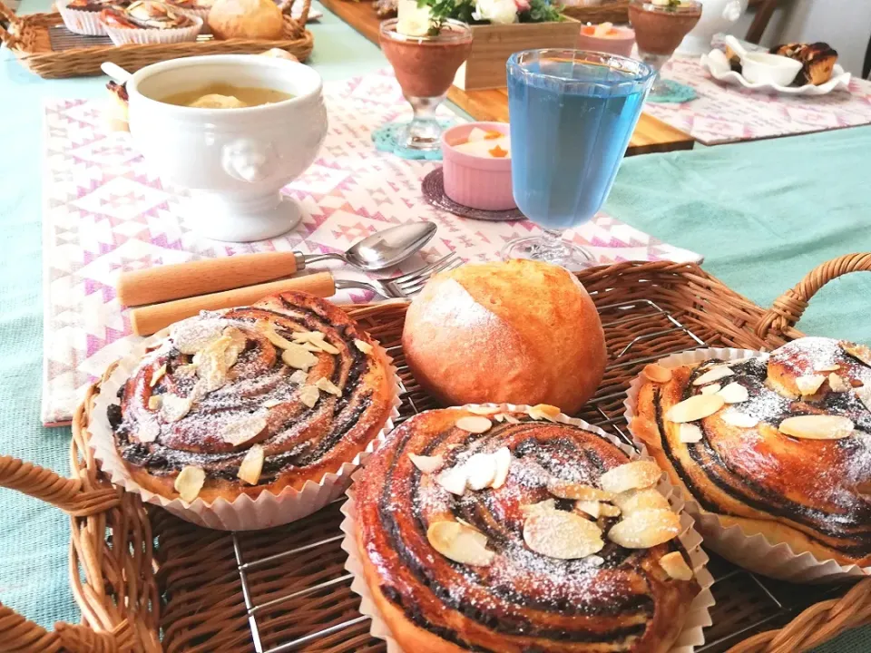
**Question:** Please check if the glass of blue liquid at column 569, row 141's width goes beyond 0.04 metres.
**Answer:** Yes.

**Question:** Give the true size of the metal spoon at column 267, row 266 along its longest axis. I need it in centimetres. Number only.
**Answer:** 17.6

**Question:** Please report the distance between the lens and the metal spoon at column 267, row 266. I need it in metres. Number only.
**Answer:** 0.523

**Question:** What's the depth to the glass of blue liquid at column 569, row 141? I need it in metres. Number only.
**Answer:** 0.537

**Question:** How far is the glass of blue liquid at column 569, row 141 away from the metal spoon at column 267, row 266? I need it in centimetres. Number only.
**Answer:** 18.5

